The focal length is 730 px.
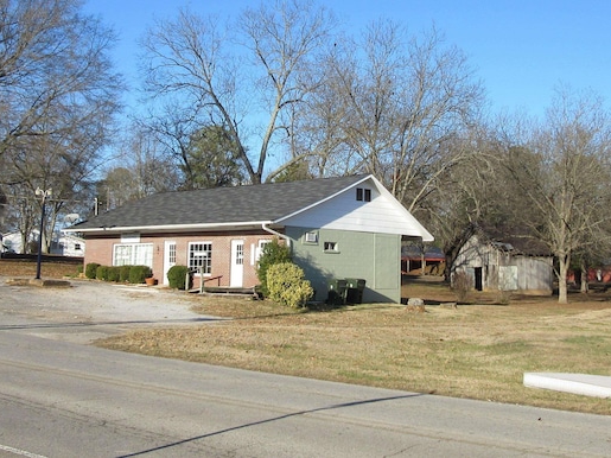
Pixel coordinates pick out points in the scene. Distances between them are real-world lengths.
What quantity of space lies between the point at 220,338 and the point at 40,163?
25.4 metres

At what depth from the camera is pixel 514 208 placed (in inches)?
1661

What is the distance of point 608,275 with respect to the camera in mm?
78962

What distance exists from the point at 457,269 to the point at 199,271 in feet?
92.7

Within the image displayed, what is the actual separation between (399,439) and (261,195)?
26.2 m

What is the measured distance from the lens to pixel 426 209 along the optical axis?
44.7m

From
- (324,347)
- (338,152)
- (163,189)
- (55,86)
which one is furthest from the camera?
(163,189)

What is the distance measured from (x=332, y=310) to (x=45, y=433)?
19949mm

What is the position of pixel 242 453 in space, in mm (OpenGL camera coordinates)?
(-603, -2155, -7024)

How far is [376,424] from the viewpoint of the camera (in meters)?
8.51

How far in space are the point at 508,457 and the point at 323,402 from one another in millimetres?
3276

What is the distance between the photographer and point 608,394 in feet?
36.3

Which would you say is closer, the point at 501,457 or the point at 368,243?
the point at 501,457

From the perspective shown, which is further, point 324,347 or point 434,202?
point 434,202

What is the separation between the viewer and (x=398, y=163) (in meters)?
42.5

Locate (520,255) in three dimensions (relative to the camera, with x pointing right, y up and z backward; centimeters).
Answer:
(1550, -193, -5316)

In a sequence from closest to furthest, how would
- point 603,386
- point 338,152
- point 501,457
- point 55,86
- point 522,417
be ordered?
point 501,457
point 522,417
point 603,386
point 55,86
point 338,152

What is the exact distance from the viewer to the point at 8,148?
37661 mm

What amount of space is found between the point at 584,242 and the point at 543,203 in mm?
2978

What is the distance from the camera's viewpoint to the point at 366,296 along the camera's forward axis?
31.6 meters

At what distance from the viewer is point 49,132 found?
1481 inches

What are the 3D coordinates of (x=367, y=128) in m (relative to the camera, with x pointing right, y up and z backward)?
(3.53, 5.74, -42.01)

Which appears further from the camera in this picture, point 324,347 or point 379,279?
point 379,279
